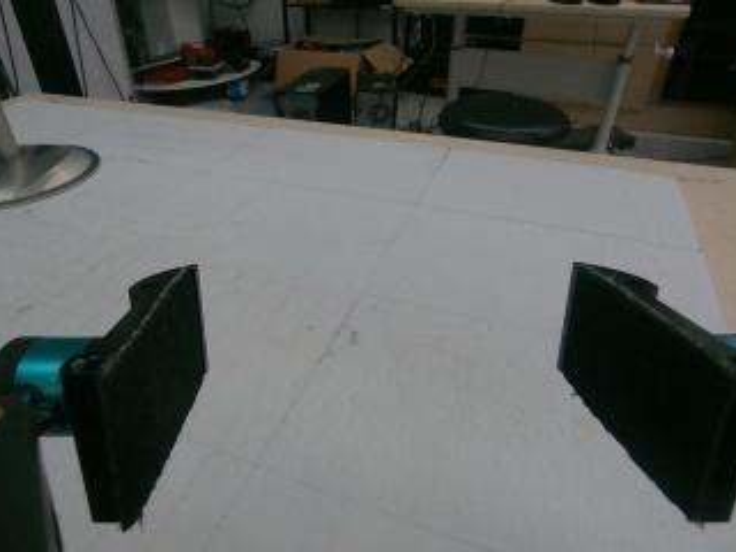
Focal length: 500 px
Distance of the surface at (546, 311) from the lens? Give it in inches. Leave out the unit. 11.5
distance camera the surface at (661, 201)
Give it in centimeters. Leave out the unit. 40.7
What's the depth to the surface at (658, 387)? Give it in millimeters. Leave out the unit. 81
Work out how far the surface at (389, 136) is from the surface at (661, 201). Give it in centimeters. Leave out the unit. 25.6
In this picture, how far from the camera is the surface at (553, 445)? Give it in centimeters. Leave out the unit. 21.8
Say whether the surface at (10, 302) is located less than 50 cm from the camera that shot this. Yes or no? Yes.
